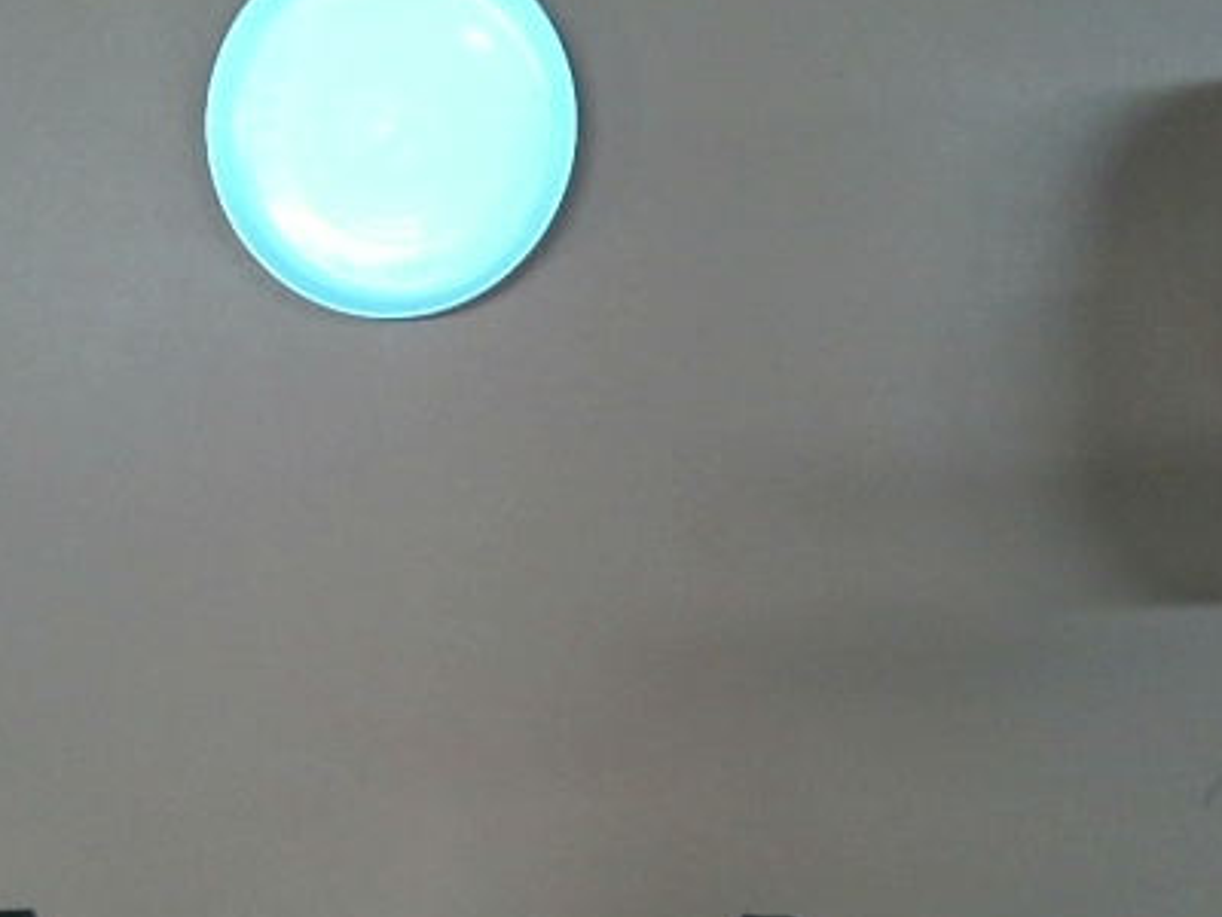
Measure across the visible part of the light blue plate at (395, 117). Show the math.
Physical size ≈ 18.4 cm
Edge pixels: (206, 123), (575, 123)
Apparent size = 575 − 206 = 369 px
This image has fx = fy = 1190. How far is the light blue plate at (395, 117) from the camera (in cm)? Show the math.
Distance from the camera = focal length × physical size ÷ apparent size = 1190 × 18.4 ÷ 369 = 59.3 cm
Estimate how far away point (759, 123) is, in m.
0.585
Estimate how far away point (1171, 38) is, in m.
0.563
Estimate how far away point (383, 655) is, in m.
0.646
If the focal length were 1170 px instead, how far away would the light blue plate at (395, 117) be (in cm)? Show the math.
Distance from the camera = focal length × physical size ÷ apparent size = 1170 × 18.4 ÷ 369 = 58.3 cm
